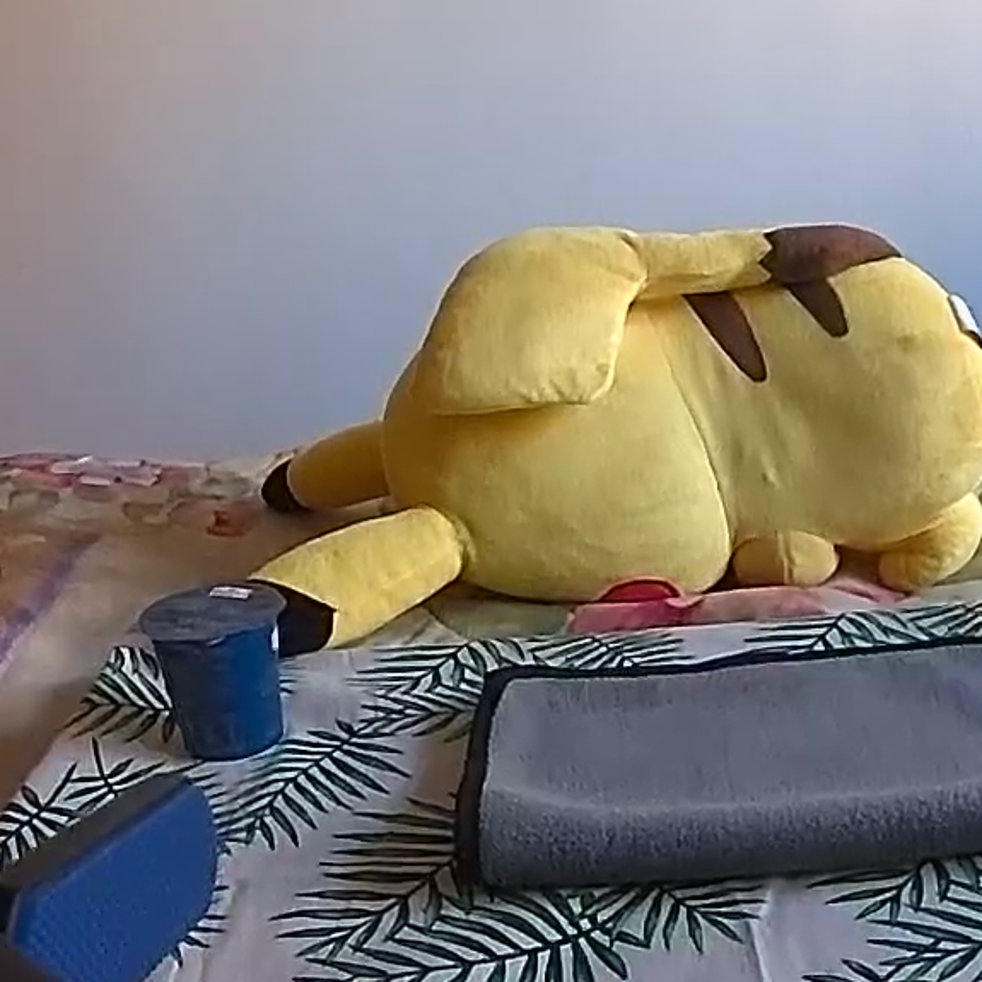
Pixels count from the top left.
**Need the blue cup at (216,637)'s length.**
Roughly 8.0 centimetres.

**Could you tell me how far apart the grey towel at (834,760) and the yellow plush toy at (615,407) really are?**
I'd say 29.2 centimetres.

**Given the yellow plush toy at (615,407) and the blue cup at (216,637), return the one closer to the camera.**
The blue cup sits closer.

